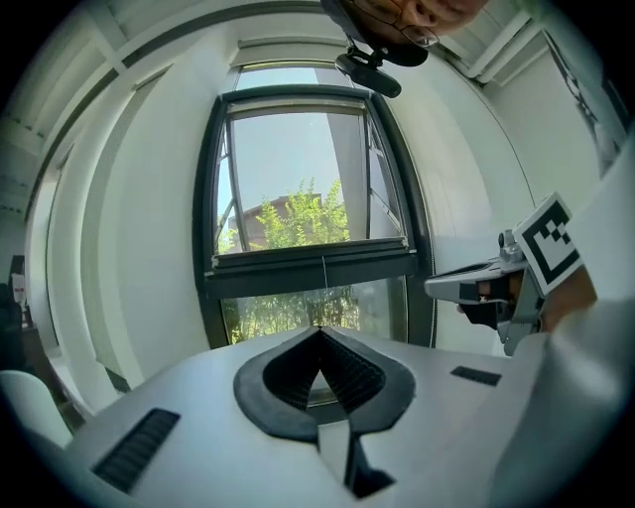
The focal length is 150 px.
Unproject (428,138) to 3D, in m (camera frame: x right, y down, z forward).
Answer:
(0.372, -0.392, 0.366)

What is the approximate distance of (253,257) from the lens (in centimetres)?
41.9

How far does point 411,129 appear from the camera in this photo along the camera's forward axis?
42.1 centimetres

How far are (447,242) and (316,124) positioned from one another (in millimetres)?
770

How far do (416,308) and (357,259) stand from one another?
0.338m

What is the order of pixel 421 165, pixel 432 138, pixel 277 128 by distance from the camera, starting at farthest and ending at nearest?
pixel 277 128
pixel 421 165
pixel 432 138

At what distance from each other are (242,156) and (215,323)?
718mm

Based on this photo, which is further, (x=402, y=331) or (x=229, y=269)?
(x=402, y=331)

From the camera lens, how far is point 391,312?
2.059ft

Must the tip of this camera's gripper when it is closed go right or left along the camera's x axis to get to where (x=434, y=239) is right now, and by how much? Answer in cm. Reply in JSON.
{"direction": "right", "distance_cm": 39.3}

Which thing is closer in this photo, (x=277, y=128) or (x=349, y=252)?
(x=349, y=252)

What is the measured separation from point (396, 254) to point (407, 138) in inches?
18.39

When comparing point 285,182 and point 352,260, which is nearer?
point 352,260

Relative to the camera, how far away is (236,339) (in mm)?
502

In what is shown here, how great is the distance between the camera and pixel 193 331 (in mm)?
311

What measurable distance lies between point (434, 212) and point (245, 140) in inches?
33.79

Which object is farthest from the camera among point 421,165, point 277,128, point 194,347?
point 277,128

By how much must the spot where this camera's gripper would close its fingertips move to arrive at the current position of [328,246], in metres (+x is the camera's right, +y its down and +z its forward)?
(0.024, -0.075, 0.342)

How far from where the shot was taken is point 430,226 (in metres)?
0.446

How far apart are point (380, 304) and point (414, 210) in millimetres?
407

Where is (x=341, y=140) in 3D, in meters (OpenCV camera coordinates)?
(0.116, -0.565, 0.640)

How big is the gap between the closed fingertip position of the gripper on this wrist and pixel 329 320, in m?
0.516

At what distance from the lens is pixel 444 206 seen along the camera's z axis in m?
0.382

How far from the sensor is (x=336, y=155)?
655 mm

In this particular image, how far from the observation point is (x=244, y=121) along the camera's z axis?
1.809 ft

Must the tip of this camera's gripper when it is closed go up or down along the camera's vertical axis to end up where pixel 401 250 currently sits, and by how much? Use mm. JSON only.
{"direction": "up", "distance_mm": 64}

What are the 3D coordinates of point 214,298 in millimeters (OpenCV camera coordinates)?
(-322, 139, 404)
